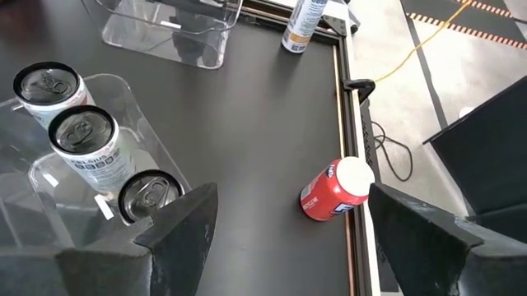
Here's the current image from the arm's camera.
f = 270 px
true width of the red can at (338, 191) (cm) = 6.0
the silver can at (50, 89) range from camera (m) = 0.257
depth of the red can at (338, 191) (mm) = 338
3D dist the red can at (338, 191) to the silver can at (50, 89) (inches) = 13.1
